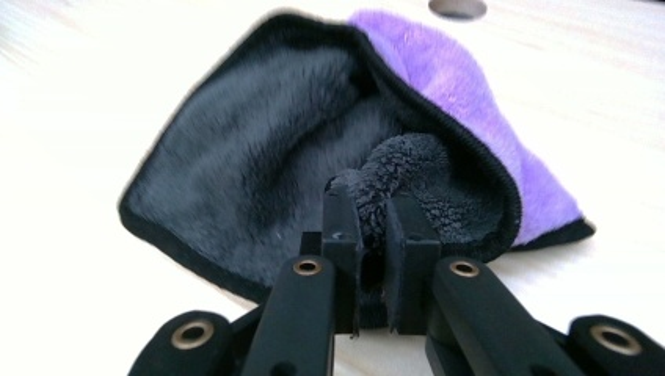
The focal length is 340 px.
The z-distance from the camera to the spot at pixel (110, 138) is 21.6 cm.
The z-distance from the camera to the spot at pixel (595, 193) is 17.8 cm.
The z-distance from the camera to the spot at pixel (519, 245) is 15.5 cm.
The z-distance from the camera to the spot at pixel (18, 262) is 16.7 cm.
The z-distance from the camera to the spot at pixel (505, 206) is 10.8 cm.
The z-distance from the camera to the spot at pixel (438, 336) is 7.2 cm.
